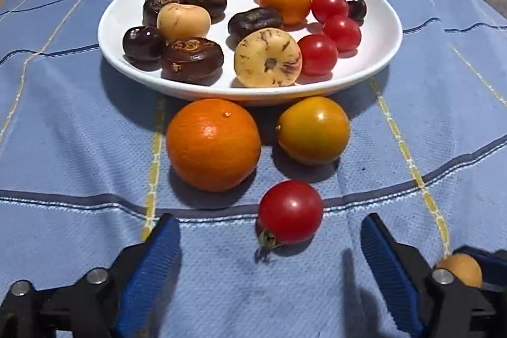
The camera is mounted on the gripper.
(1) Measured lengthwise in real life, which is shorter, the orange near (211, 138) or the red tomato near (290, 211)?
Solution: the red tomato
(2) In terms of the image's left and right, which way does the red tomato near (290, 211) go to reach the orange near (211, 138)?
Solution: left
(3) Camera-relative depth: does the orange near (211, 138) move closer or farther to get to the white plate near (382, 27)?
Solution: farther
